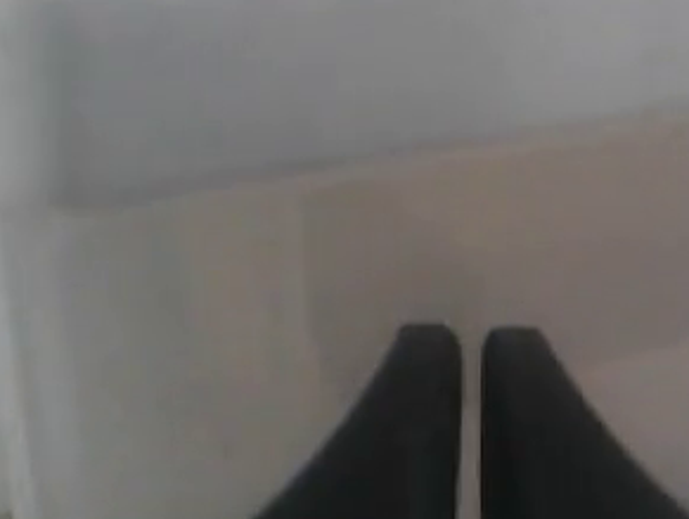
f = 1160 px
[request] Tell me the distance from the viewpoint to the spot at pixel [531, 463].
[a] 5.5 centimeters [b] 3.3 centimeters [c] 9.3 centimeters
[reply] c
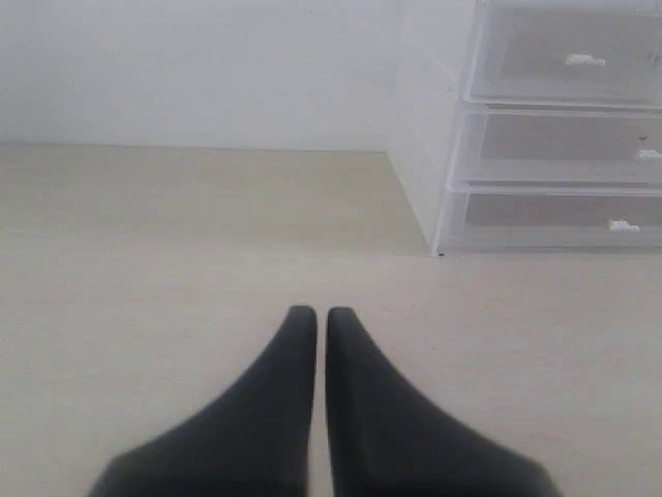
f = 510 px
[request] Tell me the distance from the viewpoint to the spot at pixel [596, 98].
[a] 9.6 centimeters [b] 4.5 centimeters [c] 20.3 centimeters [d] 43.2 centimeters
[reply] d
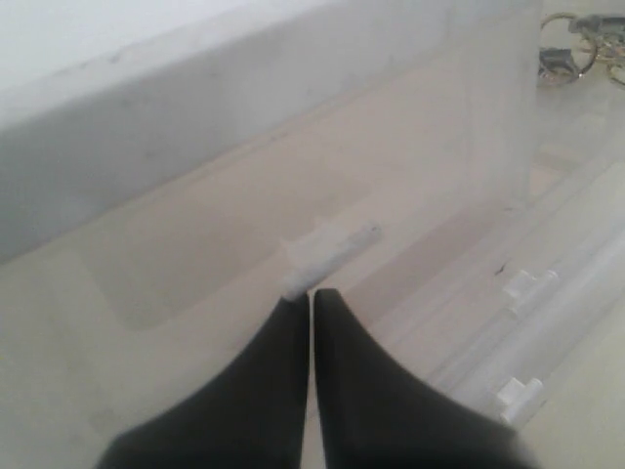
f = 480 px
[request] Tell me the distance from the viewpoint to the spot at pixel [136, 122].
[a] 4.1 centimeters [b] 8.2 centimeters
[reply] b
